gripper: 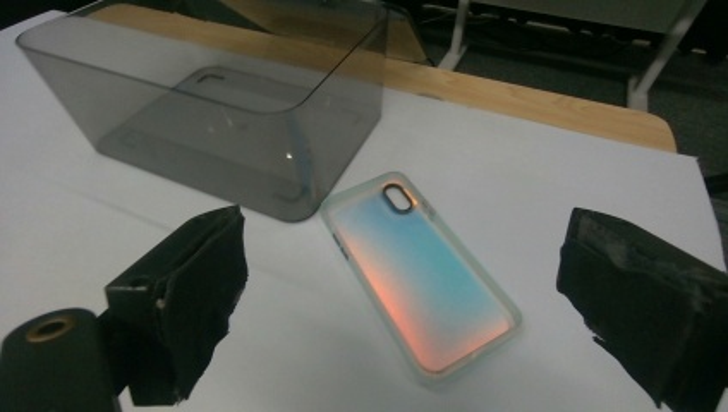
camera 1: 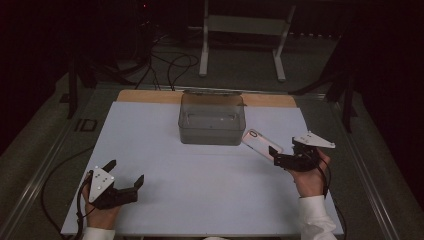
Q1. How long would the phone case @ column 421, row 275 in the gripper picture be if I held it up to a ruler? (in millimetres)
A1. 147 mm

